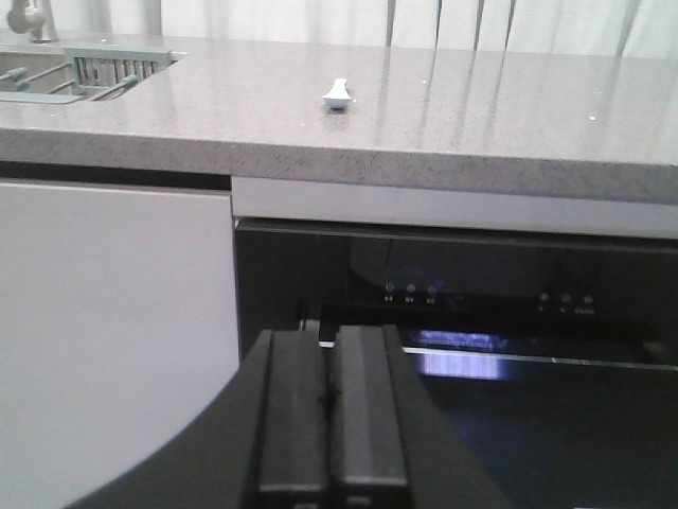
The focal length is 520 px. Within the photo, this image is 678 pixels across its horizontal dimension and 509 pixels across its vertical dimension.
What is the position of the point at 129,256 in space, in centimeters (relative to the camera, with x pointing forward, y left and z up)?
(62.6, 23.3, -2.9)

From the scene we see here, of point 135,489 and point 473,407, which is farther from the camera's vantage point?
point 473,407

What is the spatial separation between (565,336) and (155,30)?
1024mm

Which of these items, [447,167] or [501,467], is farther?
[501,467]

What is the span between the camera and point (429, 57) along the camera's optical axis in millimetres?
1020

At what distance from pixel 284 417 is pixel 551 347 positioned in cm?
61.3

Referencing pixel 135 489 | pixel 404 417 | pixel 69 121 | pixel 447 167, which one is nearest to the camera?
pixel 135 489

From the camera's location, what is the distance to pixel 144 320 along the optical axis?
2.194ft

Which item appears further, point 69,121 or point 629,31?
point 629,31

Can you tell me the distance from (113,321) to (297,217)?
0.928 ft

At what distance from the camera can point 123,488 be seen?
0.065 metres

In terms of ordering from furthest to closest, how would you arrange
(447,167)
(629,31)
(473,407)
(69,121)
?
(629,31)
(473,407)
(69,121)
(447,167)

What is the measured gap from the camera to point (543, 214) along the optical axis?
57.2 centimetres

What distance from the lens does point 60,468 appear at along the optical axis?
815 millimetres

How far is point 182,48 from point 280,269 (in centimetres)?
62.5

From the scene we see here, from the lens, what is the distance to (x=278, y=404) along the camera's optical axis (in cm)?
9.1

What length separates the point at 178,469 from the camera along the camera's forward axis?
0.228 ft

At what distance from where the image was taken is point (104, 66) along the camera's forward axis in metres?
0.996

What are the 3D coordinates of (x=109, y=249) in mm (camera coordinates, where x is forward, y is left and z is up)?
(624, 256, -21)

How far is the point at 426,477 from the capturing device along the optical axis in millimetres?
71

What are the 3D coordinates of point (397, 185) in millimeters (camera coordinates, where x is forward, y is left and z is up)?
(565, -78, 51)

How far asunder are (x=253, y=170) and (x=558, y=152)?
1.071 feet

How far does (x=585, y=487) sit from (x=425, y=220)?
49.5 cm
